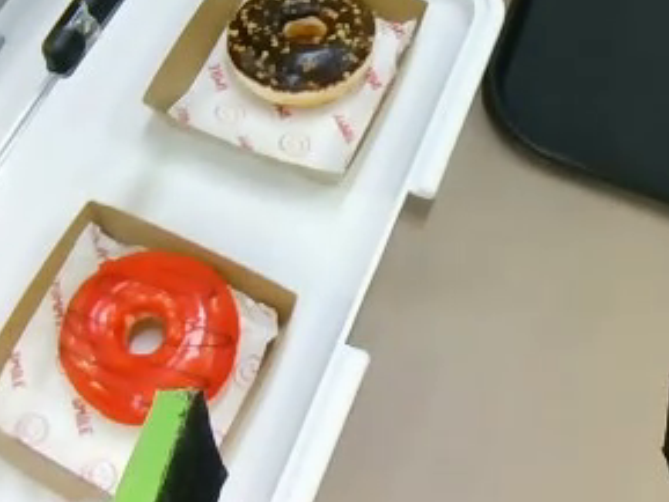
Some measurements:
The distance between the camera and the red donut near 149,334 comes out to 43.9cm.
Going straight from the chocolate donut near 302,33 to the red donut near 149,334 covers 20.6cm.
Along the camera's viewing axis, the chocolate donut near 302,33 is 50.5cm out.
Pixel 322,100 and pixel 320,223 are 7.4cm apart.
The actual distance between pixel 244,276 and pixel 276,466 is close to 10.1cm.
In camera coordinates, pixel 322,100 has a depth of 49.3cm.
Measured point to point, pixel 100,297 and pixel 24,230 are 9.1cm apart.
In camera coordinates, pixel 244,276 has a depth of 44.2cm.
